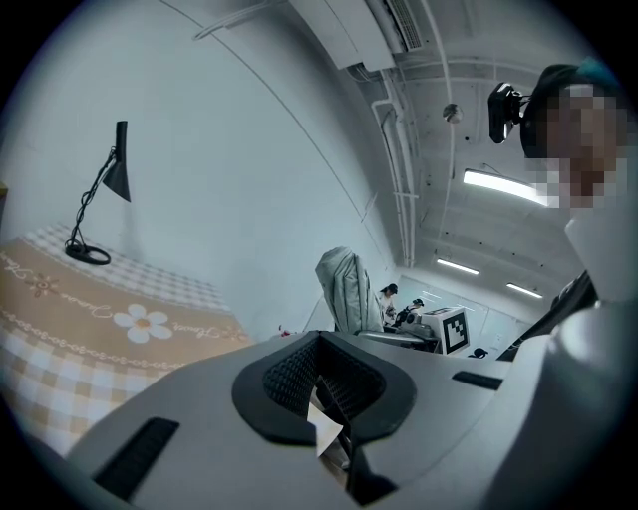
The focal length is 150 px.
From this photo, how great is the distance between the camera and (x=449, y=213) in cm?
295.8

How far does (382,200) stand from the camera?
2.620 meters

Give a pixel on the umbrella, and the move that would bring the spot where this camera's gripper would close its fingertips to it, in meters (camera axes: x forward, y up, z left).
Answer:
(349, 288), offset (0.094, 0.008, -0.036)

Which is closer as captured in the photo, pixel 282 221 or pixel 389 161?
pixel 282 221

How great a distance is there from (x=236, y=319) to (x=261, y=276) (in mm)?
609

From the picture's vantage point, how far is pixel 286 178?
116.1cm

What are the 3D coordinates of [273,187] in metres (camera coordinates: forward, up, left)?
(1.102, 0.537, 0.347)

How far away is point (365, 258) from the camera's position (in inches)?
105.27

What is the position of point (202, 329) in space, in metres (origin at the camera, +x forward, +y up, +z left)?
(0.440, -0.269, 0.419)

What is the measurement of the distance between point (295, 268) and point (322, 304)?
0.700 metres

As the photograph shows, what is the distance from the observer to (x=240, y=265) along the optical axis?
3.497ft

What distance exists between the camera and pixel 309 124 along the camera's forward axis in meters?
1.136

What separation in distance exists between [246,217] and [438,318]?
1147 millimetres

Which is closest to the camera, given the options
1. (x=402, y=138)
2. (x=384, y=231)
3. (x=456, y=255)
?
(x=402, y=138)

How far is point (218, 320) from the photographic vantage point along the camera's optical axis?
1.802 ft

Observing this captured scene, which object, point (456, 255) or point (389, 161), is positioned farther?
point (456, 255)

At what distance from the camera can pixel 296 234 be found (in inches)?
55.24

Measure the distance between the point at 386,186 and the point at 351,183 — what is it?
4.156 ft
